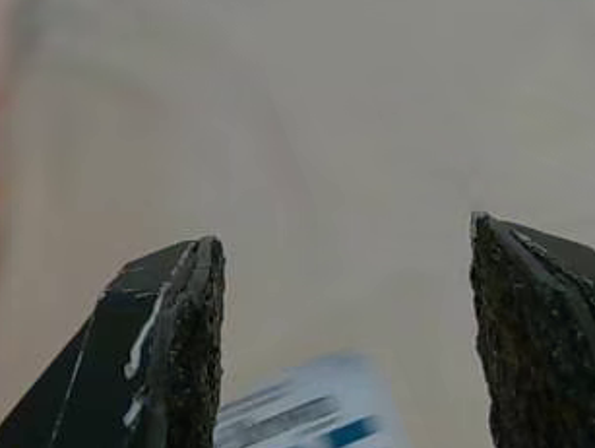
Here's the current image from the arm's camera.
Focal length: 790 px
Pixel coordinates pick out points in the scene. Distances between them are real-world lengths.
Point 243,105 and point 165,167: distance? Reply in plain English.
roughly 7.4 cm
Point 66,49 — depth? Reply in plain English.
Estimated at 55.9 cm.
I want to know how far point 165,167 is from the camera. Reply in plain English.
49.7 cm.
Camera-to-point 51,136 range? Reply in plain English.
Its depth is about 50.7 cm.
Point 256,196 — depth? Reply in plain English.
Its depth is about 48.7 cm.
